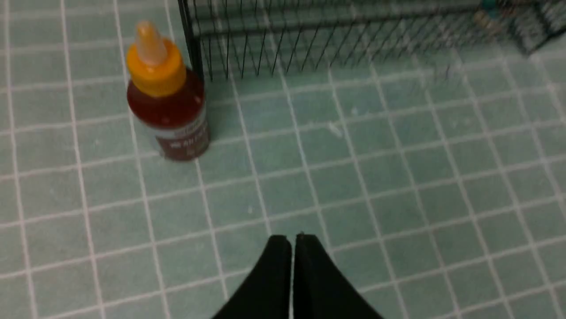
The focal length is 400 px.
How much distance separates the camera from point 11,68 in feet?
1.156

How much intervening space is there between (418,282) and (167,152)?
0.239 m

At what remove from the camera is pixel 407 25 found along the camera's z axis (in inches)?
16.75

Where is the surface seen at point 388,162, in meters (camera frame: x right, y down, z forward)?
(0.097, -0.002, 0.375)

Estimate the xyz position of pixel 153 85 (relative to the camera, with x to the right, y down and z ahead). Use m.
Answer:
(-0.074, -0.045, 0.227)

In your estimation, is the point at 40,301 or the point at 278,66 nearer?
the point at 40,301

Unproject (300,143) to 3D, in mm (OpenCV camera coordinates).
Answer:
(15, -19, 368)

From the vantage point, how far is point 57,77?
356 millimetres

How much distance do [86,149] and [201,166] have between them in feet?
0.319

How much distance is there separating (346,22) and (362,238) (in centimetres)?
18.7

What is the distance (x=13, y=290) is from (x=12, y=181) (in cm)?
8.6

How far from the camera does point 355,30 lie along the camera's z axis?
41.5cm

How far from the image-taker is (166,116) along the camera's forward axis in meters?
0.256

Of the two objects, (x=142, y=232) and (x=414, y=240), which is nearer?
(x=142, y=232)

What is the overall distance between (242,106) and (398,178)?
0.160 meters

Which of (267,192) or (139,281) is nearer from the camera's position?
(139,281)

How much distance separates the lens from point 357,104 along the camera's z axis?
388 millimetres

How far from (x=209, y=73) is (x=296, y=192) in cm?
13.7

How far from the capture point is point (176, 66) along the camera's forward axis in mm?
227

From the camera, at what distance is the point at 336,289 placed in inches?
3.31

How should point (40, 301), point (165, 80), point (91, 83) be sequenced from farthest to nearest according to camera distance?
point (91, 83) > point (40, 301) > point (165, 80)

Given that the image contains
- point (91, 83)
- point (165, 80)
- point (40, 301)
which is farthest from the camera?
point (91, 83)

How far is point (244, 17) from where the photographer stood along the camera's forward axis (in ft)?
1.319
